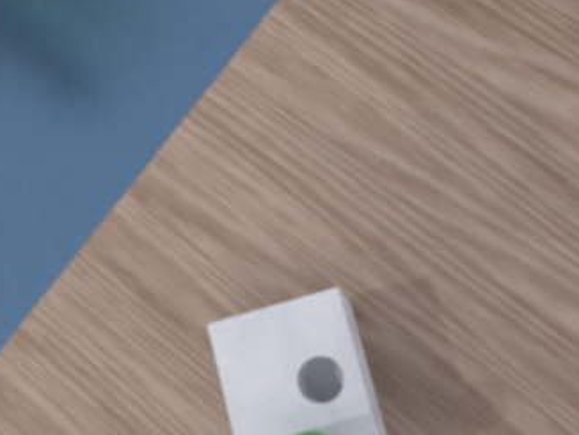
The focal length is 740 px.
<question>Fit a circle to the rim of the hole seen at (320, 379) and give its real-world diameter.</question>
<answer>Approximately 2.6 centimetres.</answer>
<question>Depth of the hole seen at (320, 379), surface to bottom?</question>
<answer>Approximately 2.8 centimetres.</answer>
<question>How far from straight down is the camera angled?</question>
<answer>Approximately 16°.</answer>
